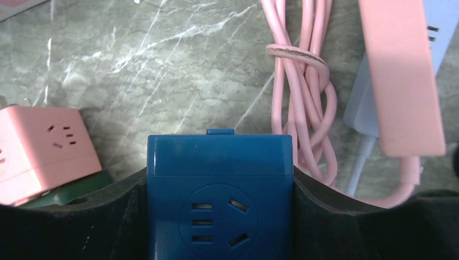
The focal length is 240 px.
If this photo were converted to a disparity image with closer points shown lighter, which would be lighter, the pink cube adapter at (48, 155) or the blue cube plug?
The blue cube plug.
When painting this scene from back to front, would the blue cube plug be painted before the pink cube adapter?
No.
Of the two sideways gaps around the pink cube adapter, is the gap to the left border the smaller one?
Yes.
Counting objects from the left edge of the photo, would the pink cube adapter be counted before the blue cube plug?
Yes.
